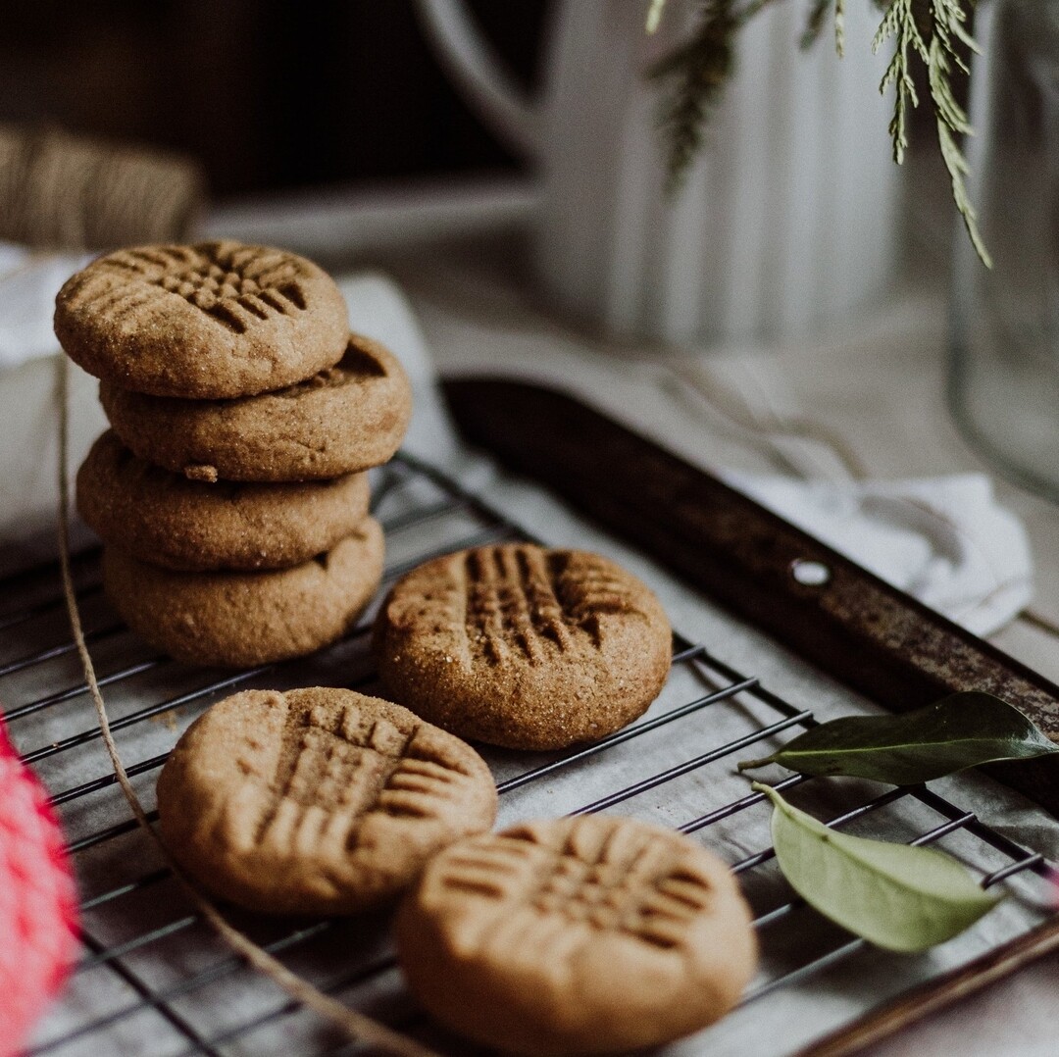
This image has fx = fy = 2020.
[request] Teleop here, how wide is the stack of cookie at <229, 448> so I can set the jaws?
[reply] Somewhere near 6 cm.
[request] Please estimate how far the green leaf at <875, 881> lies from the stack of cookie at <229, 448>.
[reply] roughly 13 cm
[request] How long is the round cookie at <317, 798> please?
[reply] Around 5 cm long.
